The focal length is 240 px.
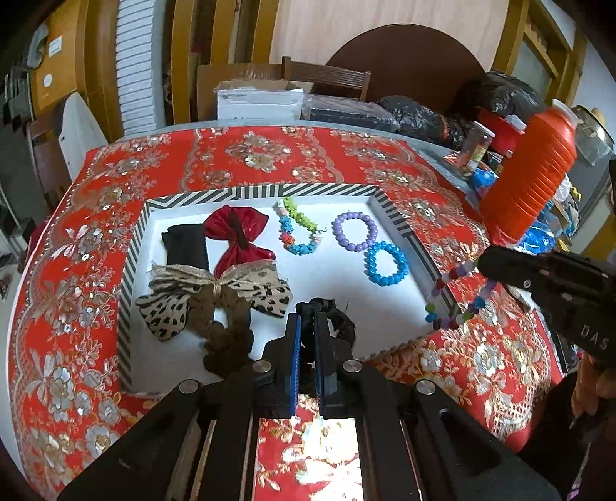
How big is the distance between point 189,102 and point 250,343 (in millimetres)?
1100

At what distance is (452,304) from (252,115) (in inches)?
26.84

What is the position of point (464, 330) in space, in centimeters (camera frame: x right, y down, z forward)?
(19.8, 9.0, 24.4)

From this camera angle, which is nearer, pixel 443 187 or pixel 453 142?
pixel 443 187

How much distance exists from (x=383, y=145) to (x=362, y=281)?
18.30 inches

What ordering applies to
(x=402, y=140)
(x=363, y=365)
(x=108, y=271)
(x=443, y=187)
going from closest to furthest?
(x=363, y=365) < (x=108, y=271) < (x=443, y=187) < (x=402, y=140)

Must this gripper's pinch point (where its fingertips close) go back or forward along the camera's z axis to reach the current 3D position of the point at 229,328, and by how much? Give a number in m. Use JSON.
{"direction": "forward", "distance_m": 0.055}

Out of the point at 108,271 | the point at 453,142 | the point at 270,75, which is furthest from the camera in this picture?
the point at 453,142

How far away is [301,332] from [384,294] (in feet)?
0.544

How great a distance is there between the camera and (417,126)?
758 mm

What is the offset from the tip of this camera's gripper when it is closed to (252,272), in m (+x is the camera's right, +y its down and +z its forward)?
(-0.050, -0.022, 0.080)

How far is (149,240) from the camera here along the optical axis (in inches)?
9.43

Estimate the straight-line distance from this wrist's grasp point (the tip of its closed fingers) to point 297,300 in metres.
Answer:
0.106

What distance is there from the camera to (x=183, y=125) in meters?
0.491

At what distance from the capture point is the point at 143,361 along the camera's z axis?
0.534ft

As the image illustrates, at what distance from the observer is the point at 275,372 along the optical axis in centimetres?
7.9

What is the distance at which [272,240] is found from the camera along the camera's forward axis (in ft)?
0.916

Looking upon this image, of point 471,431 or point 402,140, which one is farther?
point 402,140

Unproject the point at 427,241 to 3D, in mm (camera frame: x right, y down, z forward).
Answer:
(186, -28, 338)

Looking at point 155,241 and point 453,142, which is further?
point 453,142

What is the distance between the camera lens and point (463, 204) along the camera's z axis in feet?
1.424

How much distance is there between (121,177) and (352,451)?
53.0 cm

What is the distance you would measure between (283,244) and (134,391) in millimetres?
224

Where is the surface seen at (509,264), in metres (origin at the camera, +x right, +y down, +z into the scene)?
(0.127, 0.004, 0.110)

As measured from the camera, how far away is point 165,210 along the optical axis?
10.24 inches

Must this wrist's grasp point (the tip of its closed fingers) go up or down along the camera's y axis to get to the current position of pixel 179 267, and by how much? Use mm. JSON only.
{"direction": "up", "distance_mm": 28}

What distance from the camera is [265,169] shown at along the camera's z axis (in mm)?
381
